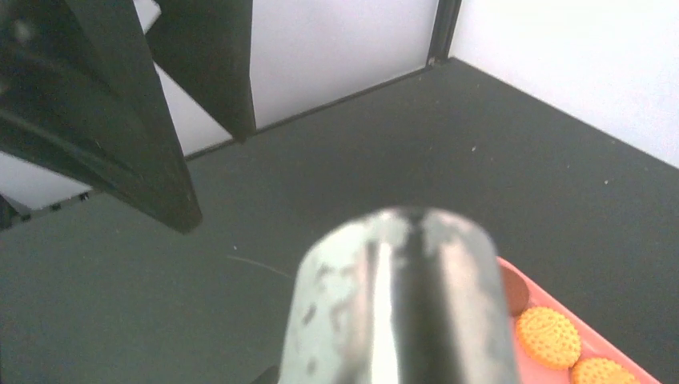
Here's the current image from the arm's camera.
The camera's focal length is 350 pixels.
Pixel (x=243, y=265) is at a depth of 13.0 inches.
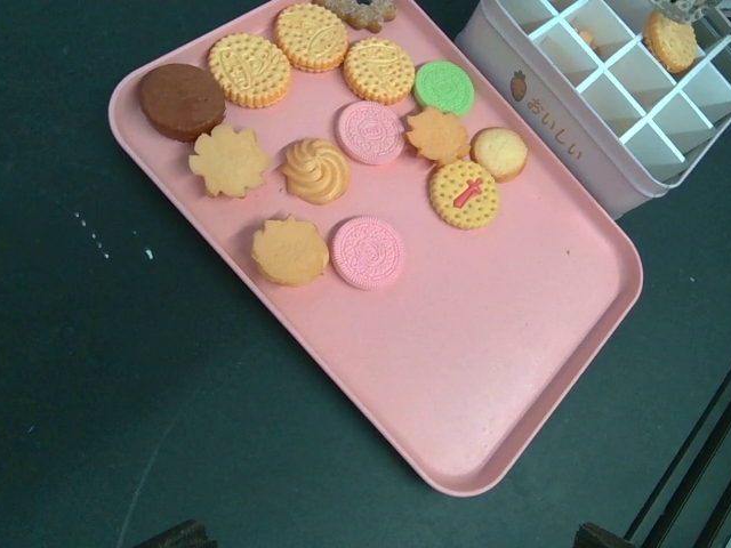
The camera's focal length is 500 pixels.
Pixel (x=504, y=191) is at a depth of 13.2 inches.
